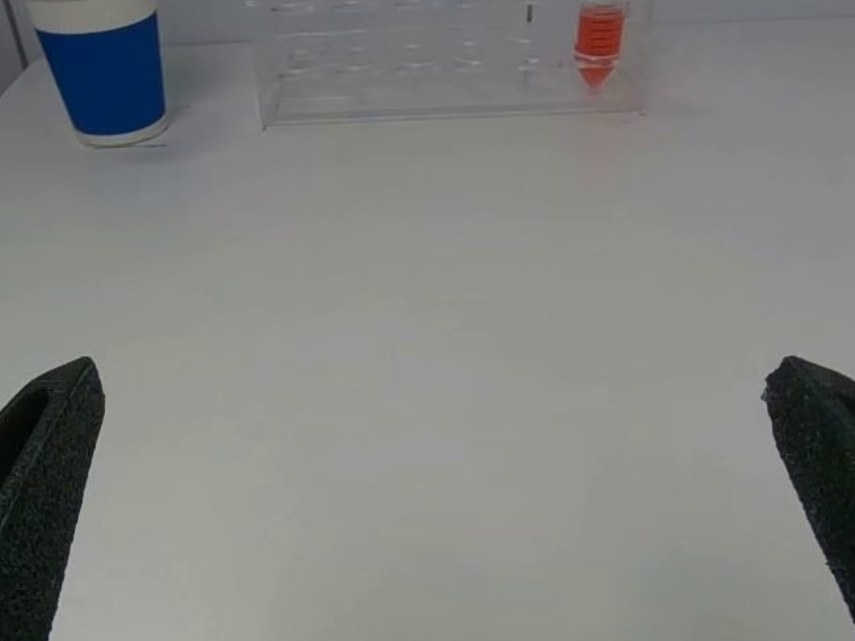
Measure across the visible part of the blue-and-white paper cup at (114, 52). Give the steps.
Actual span ≈ 6.7 cm
Edge pixels: (47, 59), (160, 48)
Span in the image = √((160 - 47)² + (59 - 48)²) = 114 px
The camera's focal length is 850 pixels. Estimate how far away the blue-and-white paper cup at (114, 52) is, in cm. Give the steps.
Distance = focal length × actual span / span in the image = 850 × 6.7 / 114 = 50.0 cm
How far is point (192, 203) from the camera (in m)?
0.47
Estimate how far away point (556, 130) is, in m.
0.51
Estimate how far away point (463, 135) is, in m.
0.51
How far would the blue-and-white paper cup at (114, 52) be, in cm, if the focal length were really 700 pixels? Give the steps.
Distance = focal length × actual span / span in the image = 700 × 6.7 / 114 = 41.1 cm
